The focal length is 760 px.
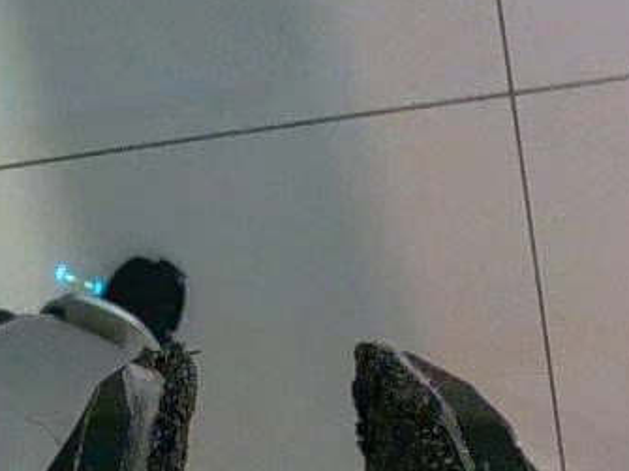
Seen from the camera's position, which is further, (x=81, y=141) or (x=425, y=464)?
(x=81, y=141)

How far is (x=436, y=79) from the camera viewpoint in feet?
2.312

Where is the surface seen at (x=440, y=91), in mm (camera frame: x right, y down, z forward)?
(109, -128, 705)

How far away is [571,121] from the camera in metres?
0.727

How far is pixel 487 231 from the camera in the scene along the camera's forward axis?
0.705 m

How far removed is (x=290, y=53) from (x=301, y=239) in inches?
6.41

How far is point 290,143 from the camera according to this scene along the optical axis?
67.4 cm

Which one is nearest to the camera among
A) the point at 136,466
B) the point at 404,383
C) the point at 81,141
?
the point at 136,466

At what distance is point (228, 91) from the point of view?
666mm

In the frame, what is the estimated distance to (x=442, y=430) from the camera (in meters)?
0.089

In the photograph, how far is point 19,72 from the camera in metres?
0.629

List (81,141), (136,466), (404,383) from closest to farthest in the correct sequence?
(136,466), (404,383), (81,141)

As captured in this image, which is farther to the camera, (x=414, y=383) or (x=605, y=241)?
(x=605, y=241)

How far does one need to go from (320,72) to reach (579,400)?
37.5 centimetres

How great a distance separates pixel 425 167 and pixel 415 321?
0.136 meters

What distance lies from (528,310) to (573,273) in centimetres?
5.5

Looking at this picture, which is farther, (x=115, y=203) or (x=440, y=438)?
(x=115, y=203)

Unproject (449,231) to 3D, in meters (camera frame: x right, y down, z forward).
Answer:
(0.118, -0.004, 0.699)

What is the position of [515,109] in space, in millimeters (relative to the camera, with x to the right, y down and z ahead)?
(176, -112, 718)

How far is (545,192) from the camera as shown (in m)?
0.720

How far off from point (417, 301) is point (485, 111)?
0.179 metres

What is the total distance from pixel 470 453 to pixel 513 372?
645 millimetres

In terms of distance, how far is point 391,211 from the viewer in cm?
68.9
